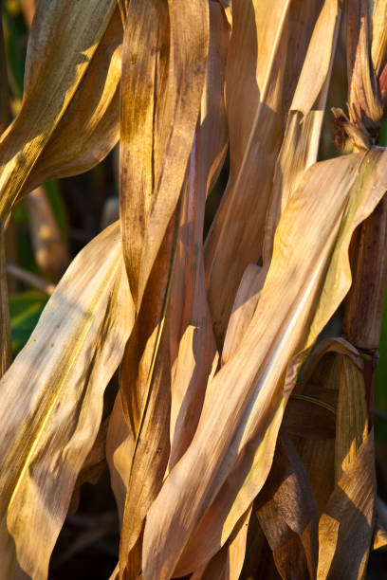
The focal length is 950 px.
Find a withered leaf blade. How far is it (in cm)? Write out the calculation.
Pixel: (290, 515)
Endpoints: (281, 433), (298, 577)
Size in the image = √((298 − 281)² + (577 − 433)²) = 145 px
True size ≈ 11.6 cm
Distance = focal length × true size ÷ size in the image = 950 × 11.6 ÷ 145 = 76.0 cm
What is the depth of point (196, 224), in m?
0.765
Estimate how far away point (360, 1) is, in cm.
73.5
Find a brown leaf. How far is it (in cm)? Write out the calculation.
Pixel: (349, 518)
Endpoints: (336, 577), (370, 433)
Size in the image = √((370 − 336)² + (577 − 433)²) = 148 px
True size ≈ 11.9 cm
Distance = focal length × true size ÷ size in the image = 950 × 11.9 ÷ 148 = 76.4 cm
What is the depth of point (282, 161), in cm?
77.0
